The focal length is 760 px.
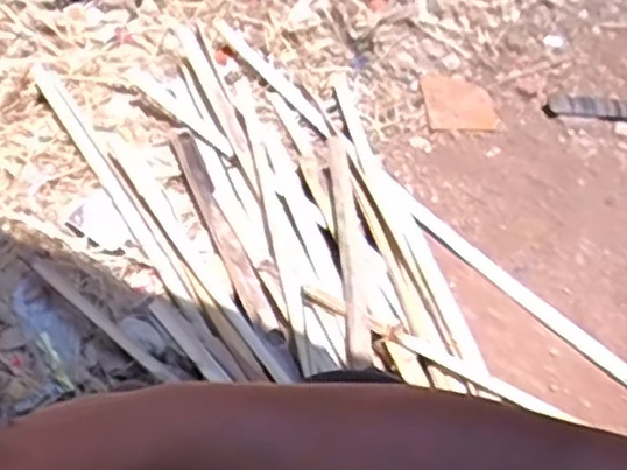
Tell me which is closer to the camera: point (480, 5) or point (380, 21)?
point (380, 21)

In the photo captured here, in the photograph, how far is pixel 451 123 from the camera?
1.363 meters

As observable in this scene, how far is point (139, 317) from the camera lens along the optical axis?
0.948 metres

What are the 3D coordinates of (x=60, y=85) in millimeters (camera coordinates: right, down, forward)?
(-394, -231, 1201)

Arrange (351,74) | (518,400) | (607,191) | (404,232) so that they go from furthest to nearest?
1. (351,74)
2. (607,191)
3. (404,232)
4. (518,400)

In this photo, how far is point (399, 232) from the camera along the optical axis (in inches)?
44.62

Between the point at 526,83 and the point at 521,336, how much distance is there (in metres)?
0.604

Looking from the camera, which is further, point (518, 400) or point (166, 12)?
point (166, 12)

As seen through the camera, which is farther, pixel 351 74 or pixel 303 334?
pixel 351 74

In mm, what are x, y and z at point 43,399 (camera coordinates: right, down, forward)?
(-325, 198, 909)

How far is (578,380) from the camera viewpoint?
998 mm

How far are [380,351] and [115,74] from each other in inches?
25.86

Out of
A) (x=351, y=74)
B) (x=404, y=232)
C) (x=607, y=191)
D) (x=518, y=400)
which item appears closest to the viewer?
(x=518, y=400)

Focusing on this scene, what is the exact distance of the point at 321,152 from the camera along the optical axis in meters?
1.224

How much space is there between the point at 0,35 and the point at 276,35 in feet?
1.583

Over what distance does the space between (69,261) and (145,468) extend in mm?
688

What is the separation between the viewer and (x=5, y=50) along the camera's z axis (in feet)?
4.329

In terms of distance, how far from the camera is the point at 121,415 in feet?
1.252

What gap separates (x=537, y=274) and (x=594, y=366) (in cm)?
16.7

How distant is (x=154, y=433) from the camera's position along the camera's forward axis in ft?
1.213

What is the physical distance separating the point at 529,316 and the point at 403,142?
1.319 feet

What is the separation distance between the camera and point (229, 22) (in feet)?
4.714

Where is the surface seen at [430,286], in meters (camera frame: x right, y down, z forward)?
(0.165, 0.072, 1.065)
